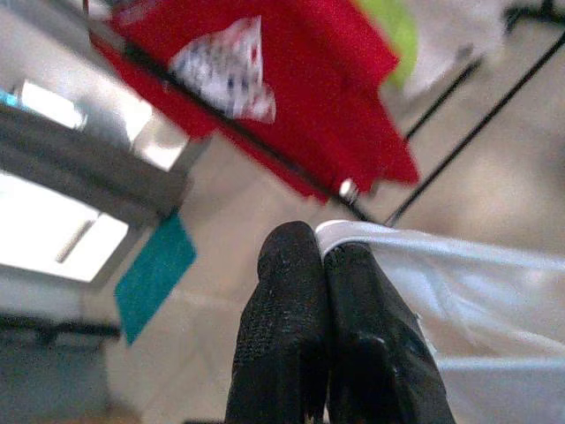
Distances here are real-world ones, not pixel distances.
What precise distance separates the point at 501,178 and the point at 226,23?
2.372 feet

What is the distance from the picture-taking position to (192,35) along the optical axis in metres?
0.478

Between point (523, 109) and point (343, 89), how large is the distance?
57.9cm

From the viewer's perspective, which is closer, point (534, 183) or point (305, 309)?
point (305, 309)

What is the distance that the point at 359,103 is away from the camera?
1.874 feet

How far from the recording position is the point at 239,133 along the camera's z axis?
0.633 m

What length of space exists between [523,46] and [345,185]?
57.9cm

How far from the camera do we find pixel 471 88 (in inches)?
35.96

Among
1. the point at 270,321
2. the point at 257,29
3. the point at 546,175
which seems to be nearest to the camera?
the point at 270,321

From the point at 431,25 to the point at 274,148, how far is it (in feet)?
1.174

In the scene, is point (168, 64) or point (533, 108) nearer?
point (168, 64)

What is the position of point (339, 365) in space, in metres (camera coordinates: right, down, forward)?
(0.009, 0.026, 0.060)

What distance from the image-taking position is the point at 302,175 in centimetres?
75.6

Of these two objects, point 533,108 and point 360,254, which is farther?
point 533,108

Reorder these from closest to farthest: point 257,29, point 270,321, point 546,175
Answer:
1. point 270,321
2. point 257,29
3. point 546,175

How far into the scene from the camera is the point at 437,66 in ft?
2.350

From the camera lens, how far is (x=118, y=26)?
0.473 meters

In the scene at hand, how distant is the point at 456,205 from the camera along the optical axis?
0.860 meters

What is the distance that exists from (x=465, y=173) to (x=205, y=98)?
25.53 inches

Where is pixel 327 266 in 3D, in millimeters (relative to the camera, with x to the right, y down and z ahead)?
(9, 11, 76)

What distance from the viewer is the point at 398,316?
62 mm

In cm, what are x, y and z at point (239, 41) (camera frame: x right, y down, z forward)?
(-6.4, -23.3, 47.9)

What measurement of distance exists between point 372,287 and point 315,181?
2.387 feet
